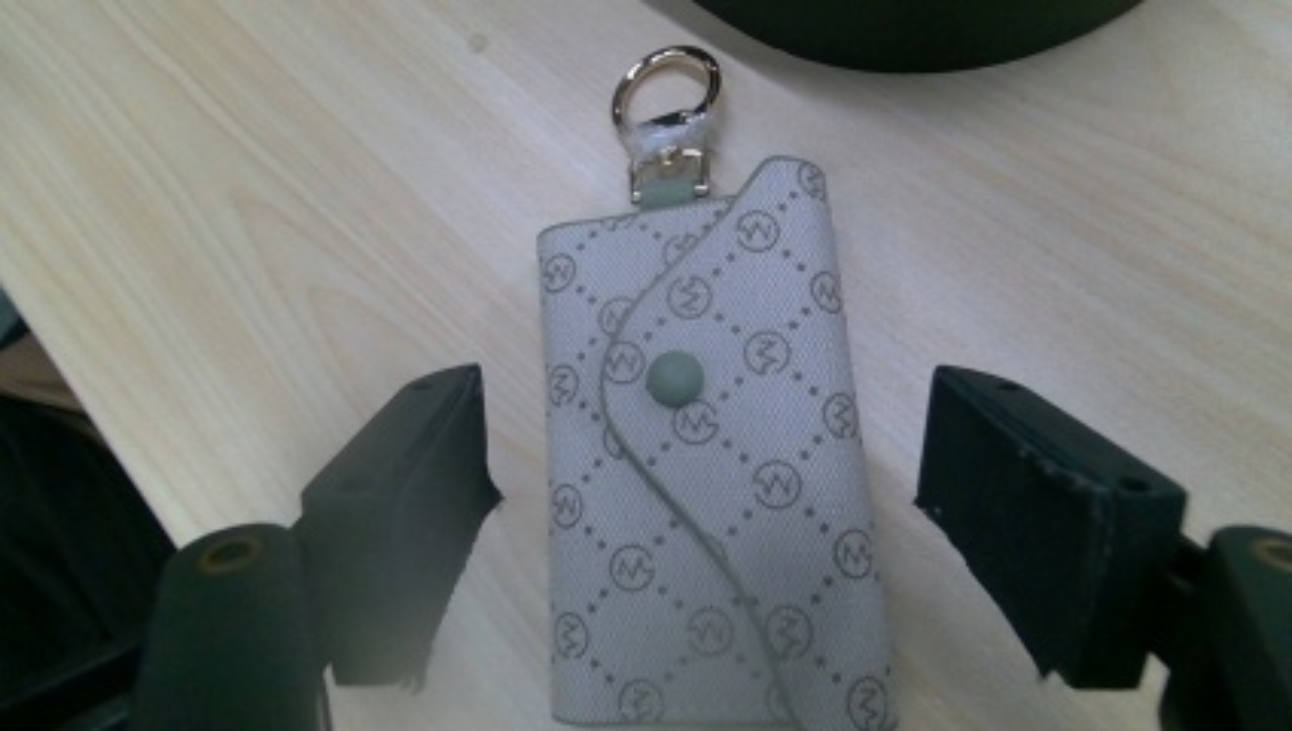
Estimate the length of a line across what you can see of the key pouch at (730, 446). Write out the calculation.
Actual size ~ 6.1 cm
Edges: (550, 452), (861, 442)
Size in the image = sqrt((861 - 550)**2 + (452 - 442)**2) = 311 px
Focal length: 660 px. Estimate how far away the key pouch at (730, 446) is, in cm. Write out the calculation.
Depth = focal length * actual size / size in the image = 660 * 6.1 / 311 = 12.9 cm
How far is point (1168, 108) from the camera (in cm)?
14.1
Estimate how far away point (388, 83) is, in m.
0.19
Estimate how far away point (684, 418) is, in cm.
12.2
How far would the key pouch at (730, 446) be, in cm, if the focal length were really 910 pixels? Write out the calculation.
Depth = focal length * actual size / size in the image = 910 * 6.1 / 311 = 17.8 cm
